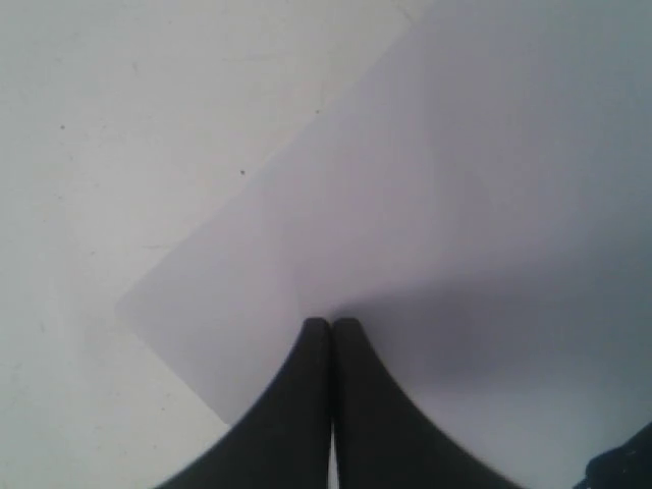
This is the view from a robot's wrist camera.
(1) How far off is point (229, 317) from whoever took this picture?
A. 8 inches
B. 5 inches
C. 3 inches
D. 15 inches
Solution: B
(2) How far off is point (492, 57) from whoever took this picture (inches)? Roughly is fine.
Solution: 5 inches
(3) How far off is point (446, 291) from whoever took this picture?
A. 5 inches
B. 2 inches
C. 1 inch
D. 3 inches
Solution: A
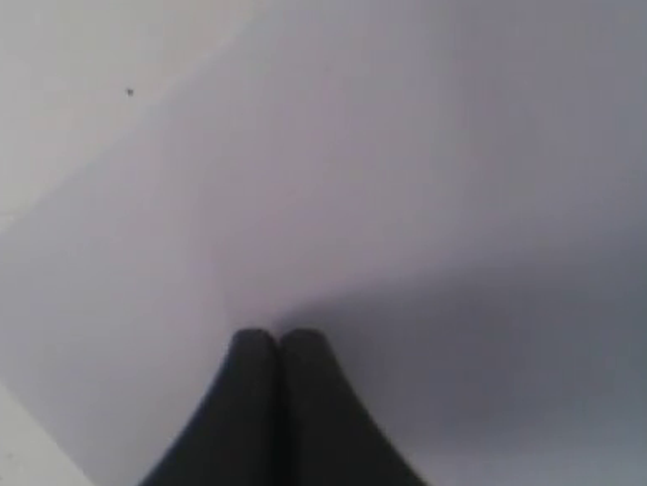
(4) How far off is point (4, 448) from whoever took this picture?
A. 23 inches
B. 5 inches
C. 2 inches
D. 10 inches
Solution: B
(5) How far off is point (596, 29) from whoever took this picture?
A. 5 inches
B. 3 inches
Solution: A
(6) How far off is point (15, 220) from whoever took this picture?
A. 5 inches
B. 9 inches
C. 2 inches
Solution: A
